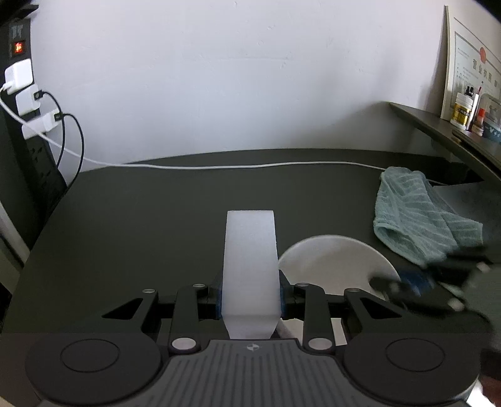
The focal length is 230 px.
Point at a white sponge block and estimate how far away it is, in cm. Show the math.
Position in the image: (250, 260)
Edge pixels: (222, 275), (278, 274)
Size in pixels = sqrt((278 - 222)**2 + (275 - 274)**2) = 56 px
Physical size ~ 3.0 cm
Distance = focal length * physical size / size in pixels = 230 * 3.0 / 56 = 12.3 cm
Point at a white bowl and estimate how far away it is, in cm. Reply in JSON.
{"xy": [329, 266], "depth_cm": 20.5}
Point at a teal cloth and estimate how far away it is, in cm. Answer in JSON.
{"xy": [416, 219], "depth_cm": 29.9}
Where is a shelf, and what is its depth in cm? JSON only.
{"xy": [438, 125], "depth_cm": 33.0}
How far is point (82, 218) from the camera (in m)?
0.288
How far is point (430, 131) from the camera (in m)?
0.318
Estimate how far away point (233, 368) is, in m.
0.050
